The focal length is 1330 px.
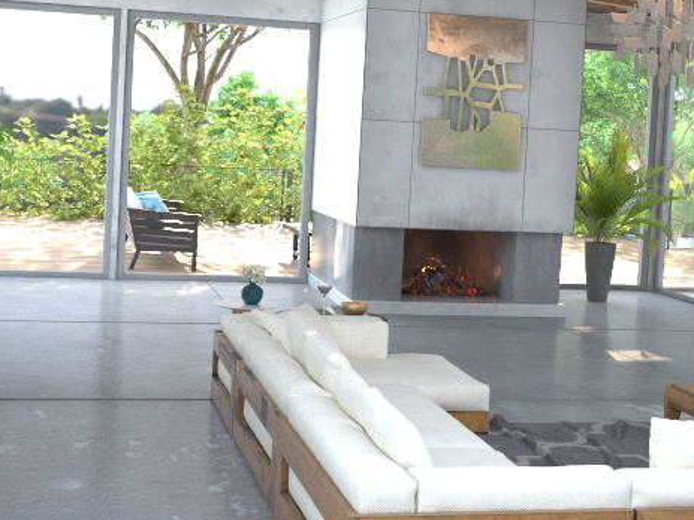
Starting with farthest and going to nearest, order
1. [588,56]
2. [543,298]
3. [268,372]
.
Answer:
[588,56], [543,298], [268,372]

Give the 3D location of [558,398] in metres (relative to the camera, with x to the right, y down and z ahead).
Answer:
(1.34, 0.87, 8.41)

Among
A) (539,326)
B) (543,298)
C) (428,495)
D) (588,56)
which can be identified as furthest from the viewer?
(588,56)

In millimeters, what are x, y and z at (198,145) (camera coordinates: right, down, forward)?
(-1499, -1158, 13406)

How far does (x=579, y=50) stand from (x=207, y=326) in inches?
167

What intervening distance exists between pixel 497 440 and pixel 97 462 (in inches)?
83.9

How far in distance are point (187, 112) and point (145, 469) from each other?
750 centimetres

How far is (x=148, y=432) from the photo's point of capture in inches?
276

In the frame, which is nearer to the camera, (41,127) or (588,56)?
(41,127)

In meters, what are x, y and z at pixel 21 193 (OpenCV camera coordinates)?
(-3.18, -0.66, 13.10)

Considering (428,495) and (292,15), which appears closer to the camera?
(428,495)

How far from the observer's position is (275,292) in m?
12.9

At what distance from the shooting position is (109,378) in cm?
836

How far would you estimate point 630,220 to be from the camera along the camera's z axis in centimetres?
1347

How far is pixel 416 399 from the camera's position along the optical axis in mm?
6596

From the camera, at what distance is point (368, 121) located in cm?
1155

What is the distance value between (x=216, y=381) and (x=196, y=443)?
0.91 meters

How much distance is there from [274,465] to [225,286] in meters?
7.60

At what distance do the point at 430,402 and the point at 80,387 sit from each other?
2490mm

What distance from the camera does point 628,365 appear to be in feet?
32.0

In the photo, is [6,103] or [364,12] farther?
[6,103]

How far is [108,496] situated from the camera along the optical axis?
583 centimetres

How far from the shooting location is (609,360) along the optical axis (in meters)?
9.90
